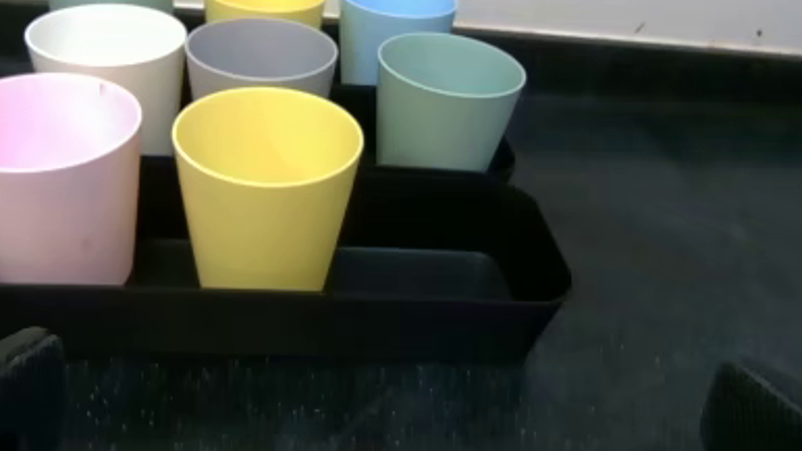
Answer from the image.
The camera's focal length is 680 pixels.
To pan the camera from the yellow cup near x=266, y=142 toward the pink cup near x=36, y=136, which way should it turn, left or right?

Left

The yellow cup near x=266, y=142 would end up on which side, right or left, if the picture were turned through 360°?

Left

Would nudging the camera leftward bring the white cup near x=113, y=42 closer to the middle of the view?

Yes

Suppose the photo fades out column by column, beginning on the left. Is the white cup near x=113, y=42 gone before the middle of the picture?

Yes

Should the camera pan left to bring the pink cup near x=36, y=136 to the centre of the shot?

Yes

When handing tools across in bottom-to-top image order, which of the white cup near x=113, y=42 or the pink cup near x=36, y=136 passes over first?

The pink cup

